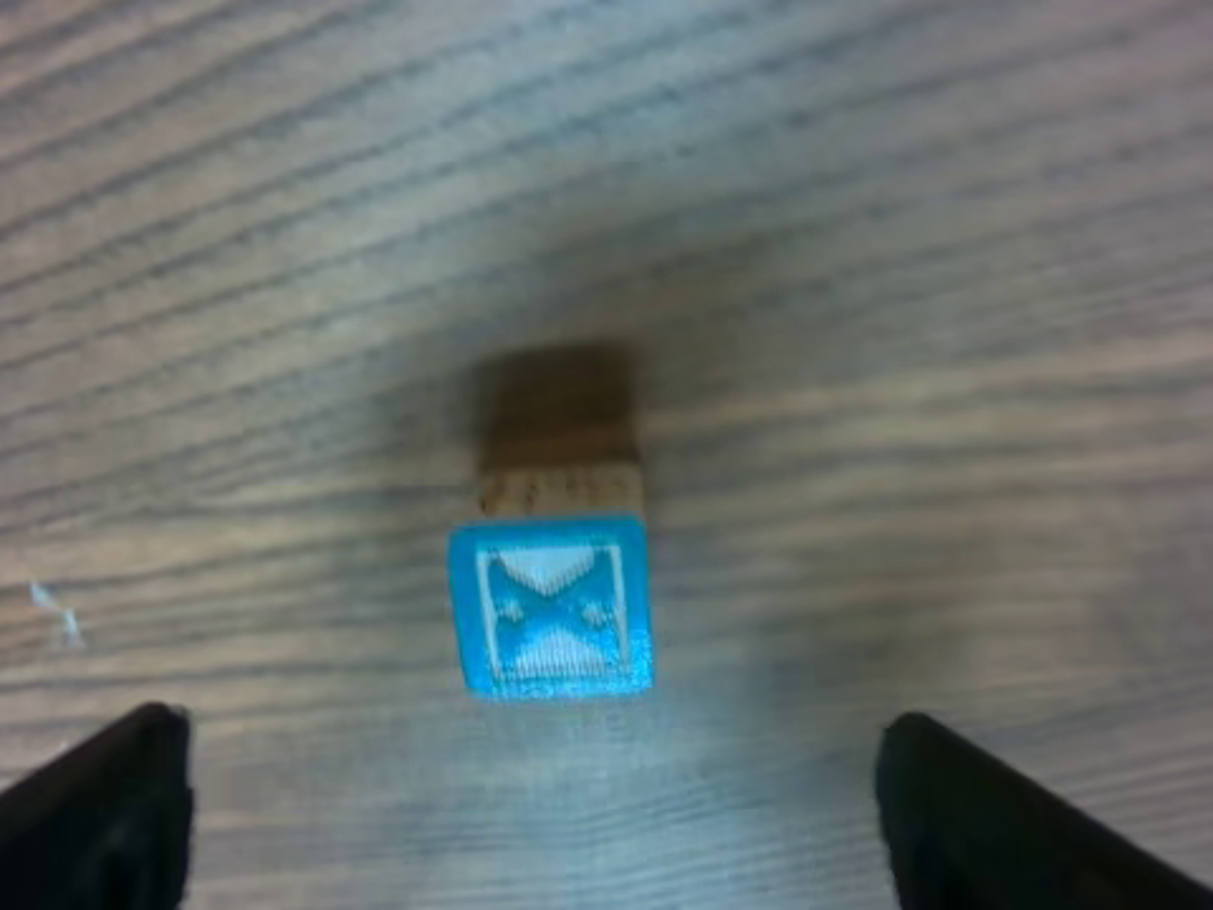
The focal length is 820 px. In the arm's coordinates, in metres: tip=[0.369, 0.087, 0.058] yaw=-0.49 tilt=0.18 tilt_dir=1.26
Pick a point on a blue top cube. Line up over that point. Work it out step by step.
Blue top cube: at (547, 572)
Going straight down, the gripper lands at: (565, 619)
Error right in the image: about -0.003 m
Error up in the image: about 0.008 m
Image right, in the arm's axes = (cos(yaw), sin(yaw)) = (cos(-0.49), sin(-0.49)) = (0.882, -0.471)
Image up, in the arm's axes = (-sin(yaw), cos(yaw)) = (0.471, 0.882)
Move = error right * image right + error up * image up = -0.003 * (0.882, -0.471) + 0.008 * (0.471, 0.882) = (0.001, 0.008) m
Target = tip + move = (0.369, 0.087) + (0.001, 0.008) = (0.370, 0.095) m
Distance to move = sqrt(0.001^2 + 0.008^2) = 0.008 m
Lined up already (within 0.02 m)? 0.008 < 0.02, so yes
